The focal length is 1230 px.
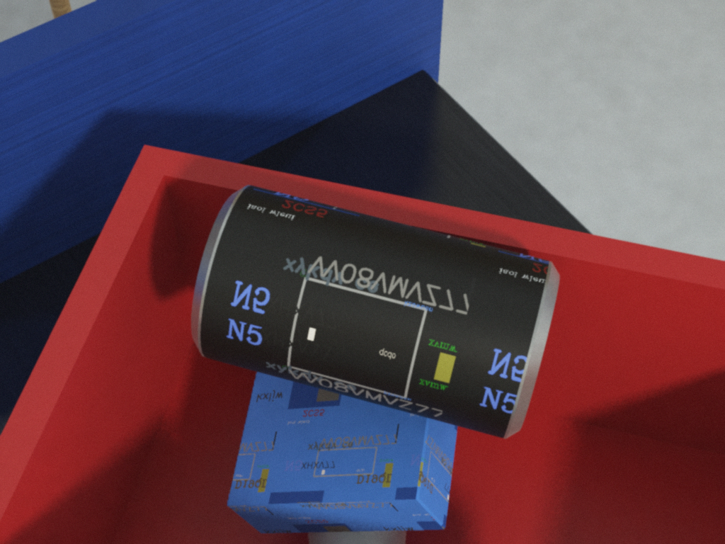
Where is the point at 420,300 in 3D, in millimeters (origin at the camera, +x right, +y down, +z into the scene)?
(20, 10, 417)

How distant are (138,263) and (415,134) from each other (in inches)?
8.96

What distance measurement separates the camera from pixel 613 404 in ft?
1.760

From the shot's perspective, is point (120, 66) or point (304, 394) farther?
point (120, 66)

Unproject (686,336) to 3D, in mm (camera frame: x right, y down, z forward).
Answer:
(127, 25, 484)

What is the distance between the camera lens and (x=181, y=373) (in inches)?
22.49

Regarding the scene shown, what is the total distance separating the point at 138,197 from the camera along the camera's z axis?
48.3 cm

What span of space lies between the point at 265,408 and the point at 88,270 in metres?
0.091

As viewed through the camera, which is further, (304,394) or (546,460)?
(546,460)

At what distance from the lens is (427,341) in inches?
16.37

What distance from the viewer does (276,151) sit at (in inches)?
25.87

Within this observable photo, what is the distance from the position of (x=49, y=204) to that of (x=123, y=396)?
0.134 metres

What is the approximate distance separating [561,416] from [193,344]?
17.4 cm

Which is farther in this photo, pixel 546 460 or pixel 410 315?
pixel 546 460

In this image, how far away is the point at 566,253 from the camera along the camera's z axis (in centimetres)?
46.6

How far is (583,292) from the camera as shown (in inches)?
18.87

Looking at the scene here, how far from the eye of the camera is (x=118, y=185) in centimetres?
60.9
